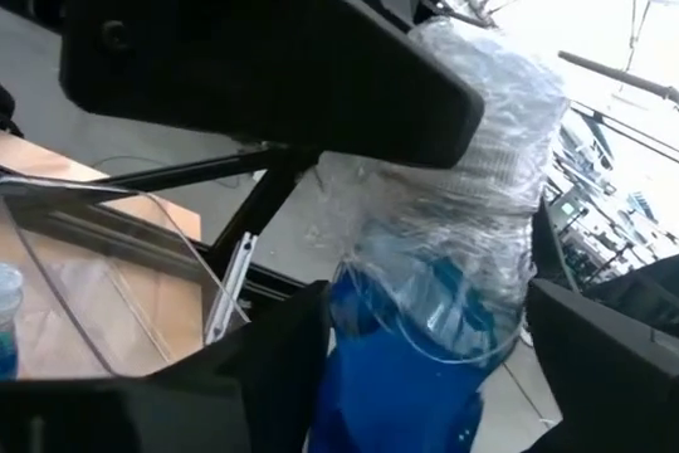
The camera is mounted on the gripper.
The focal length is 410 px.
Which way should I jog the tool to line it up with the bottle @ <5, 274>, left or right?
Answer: left
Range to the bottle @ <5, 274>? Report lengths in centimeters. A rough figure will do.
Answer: 22
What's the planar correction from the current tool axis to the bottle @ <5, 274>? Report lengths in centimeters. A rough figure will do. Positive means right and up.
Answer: -23, -4
